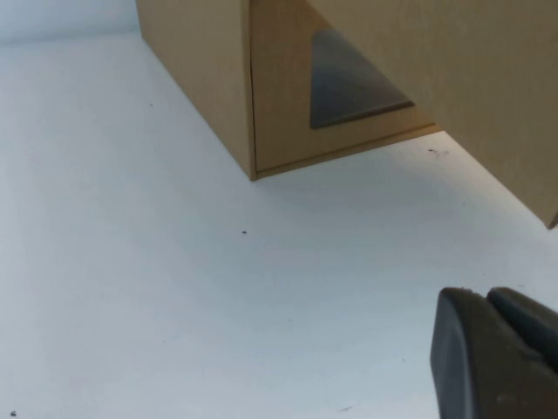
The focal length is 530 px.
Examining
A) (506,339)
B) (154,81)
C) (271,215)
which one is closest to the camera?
(506,339)

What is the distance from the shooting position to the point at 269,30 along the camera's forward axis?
13.08 inches

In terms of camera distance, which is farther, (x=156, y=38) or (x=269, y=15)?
(x=156, y=38)

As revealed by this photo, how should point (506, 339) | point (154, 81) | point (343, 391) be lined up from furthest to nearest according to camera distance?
point (154, 81) → point (343, 391) → point (506, 339)

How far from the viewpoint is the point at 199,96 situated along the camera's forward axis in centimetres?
45.4

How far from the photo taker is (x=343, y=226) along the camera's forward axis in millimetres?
361

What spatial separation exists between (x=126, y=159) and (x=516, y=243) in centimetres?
29.3

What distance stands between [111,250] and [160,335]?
0.080 meters

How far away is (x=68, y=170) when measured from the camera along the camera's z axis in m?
0.412

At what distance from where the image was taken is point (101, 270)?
33.1cm

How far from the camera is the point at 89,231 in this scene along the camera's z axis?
358 mm

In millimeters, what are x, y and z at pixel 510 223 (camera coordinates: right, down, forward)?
(156, 6, 364)

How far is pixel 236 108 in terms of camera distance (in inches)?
14.80

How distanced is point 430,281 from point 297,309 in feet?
0.276

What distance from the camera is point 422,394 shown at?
268mm

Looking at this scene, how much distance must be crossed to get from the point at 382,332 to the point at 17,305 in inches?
8.26

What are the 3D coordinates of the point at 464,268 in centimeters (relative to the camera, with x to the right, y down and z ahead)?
(11.4, 3.4, 33.2)

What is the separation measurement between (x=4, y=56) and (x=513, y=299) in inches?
23.95

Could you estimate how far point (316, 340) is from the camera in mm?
291

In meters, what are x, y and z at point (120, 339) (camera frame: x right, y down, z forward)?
(-0.088, 0.068, 0.292)

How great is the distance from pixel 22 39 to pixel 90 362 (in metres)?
0.438

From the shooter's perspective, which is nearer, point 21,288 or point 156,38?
point 21,288

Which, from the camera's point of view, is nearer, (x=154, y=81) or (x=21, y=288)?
(x=21, y=288)
